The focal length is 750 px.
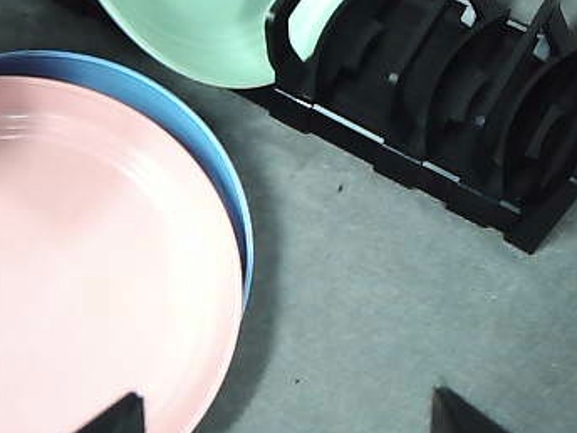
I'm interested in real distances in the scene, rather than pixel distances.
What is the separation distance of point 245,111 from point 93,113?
85 millimetres

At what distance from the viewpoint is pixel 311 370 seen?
1.207ft

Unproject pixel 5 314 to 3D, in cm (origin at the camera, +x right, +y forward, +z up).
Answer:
(-13.9, 37.1, -4.8)

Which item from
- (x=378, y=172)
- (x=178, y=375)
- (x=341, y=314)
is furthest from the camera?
(x=378, y=172)

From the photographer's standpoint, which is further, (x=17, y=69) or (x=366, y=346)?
(x=17, y=69)

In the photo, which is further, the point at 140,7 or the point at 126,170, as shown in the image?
the point at 126,170

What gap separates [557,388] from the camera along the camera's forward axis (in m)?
0.364

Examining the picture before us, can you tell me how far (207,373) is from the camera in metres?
0.340

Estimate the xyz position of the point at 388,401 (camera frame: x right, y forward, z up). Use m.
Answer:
(0.048, 0.362, -0.089)

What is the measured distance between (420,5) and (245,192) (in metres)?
0.152

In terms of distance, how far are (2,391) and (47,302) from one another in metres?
0.047

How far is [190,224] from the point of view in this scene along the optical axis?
38.3 cm

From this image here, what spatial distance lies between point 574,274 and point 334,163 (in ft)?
0.447

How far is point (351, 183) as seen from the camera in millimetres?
407

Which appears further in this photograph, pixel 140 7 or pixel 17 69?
pixel 17 69

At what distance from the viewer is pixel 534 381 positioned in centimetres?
36.5

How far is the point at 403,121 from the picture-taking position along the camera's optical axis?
38.5 centimetres

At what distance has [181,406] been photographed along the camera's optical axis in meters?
0.337

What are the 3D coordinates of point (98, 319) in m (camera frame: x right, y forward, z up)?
(-0.094, 0.371, -0.051)

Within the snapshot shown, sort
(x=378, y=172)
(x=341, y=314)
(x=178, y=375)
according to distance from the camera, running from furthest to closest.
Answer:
(x=378, y=172) → (x=341, y=314) → (x=178, y=375)

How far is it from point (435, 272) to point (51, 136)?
0.210 m

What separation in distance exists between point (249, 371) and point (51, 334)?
0.098 metres

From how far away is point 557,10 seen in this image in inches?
15.81
